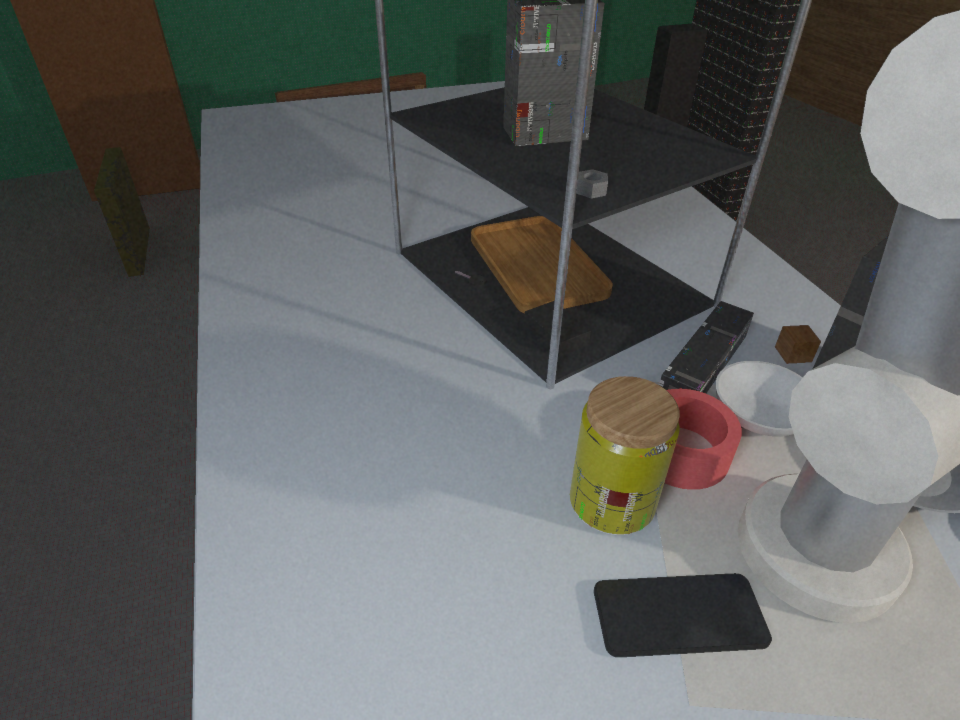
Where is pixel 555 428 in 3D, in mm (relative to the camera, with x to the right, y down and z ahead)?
(86, 78, 751)

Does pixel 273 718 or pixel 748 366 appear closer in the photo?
pixel 273 718

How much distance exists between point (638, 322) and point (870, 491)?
446 millimetres

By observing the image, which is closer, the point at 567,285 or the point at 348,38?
the point at 567,285

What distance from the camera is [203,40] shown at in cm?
324.1

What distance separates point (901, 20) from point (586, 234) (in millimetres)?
3574

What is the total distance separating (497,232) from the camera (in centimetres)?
107.4

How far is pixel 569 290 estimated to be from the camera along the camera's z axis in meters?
0.948

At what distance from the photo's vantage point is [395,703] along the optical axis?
1.708 ft

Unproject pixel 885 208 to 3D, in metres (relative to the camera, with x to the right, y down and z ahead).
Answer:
(1.904, -0.711, 3.079)

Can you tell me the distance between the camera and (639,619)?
0.567 m

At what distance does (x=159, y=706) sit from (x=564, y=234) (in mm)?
1330

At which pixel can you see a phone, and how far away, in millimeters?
(680, 615), 570 millimeters

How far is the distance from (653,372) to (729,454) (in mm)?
184

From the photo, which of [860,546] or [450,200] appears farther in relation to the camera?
[450,200]

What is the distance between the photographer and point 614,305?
3.038 feet

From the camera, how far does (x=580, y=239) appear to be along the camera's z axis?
3.494 feet

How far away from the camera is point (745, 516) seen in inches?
24.51
